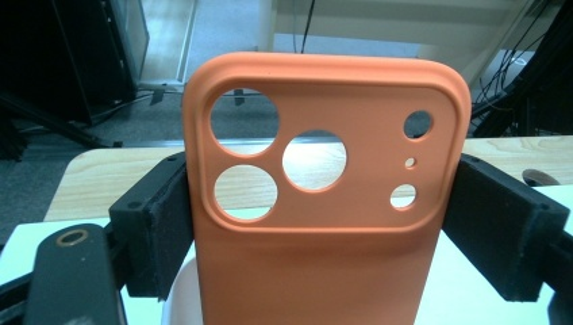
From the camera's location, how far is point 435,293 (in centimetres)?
23.6

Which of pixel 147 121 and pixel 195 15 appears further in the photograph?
pixel 195 15

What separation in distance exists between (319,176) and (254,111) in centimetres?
117.6

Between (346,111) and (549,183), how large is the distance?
441mm

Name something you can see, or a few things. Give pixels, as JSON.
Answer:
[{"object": "case", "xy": [325, 203]}]

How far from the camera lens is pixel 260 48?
152.6 cm

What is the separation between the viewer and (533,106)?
128.4cm

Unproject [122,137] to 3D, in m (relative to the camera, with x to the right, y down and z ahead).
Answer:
(-0.668, -0.102, 1.187)

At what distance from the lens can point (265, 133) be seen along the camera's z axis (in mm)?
1359

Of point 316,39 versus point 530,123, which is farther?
point 316,39

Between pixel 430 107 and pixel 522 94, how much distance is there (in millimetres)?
1564

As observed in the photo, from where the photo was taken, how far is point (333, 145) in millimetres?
371

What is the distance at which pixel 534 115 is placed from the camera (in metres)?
1.303

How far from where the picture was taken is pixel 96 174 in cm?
29.0

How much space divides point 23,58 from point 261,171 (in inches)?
38.82

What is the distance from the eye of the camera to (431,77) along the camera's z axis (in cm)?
7.2

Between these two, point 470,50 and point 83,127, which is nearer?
point 83,127

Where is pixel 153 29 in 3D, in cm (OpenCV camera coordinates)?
(-84.6, -84.7, 185.1)
